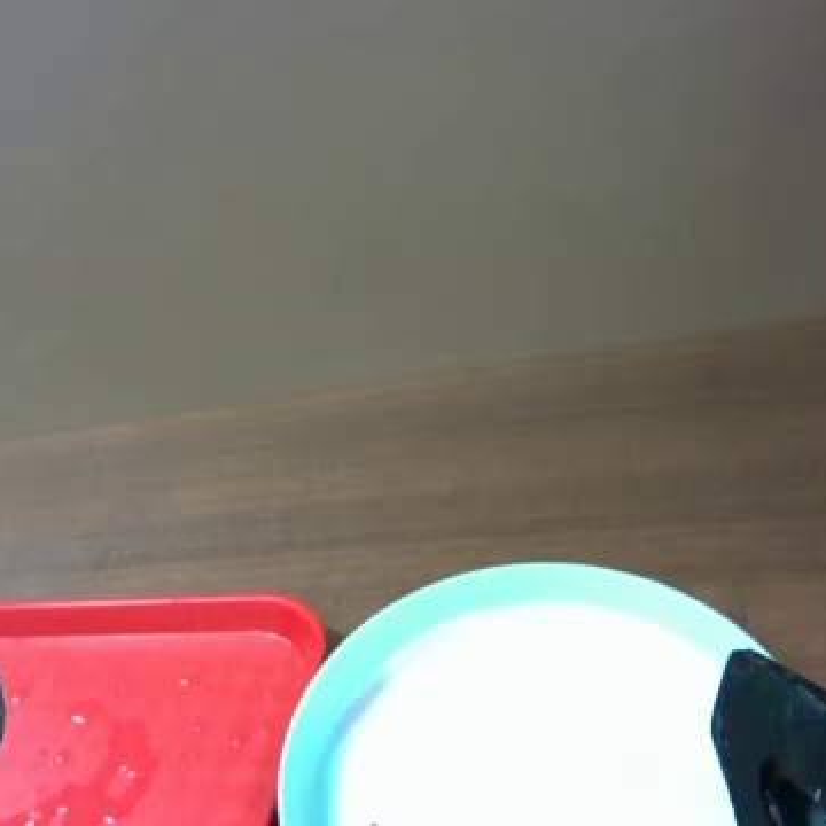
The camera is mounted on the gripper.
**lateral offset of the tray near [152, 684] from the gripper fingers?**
Should be 10.5 centimeters left.

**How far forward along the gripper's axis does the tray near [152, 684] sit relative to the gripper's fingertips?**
Looks like 21.0 centimeters.

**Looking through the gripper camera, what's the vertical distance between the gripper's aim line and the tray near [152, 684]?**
The tray near [152, 684] is 20.9 centimeters down.

